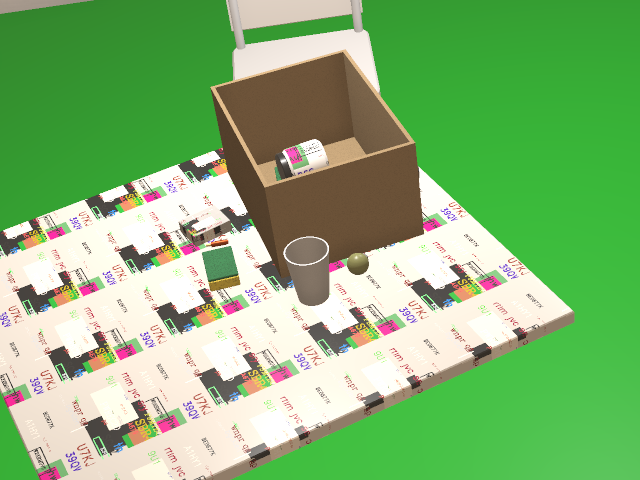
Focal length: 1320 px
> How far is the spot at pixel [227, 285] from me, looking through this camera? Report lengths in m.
About 2.56m.
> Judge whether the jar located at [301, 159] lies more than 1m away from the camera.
yes
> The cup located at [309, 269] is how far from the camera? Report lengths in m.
Maybe 2.42m.
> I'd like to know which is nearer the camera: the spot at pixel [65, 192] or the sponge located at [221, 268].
The closer one is the sponge located at [221, 268].
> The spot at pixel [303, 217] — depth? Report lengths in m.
Its depth is about 2.50m.
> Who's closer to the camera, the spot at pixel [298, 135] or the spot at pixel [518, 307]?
The spot at pixel [518, 307], I think.
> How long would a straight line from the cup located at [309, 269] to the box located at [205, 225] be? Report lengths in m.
Just about 0.35m.
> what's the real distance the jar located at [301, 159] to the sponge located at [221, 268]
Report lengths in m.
About 0.29m, straight-line.
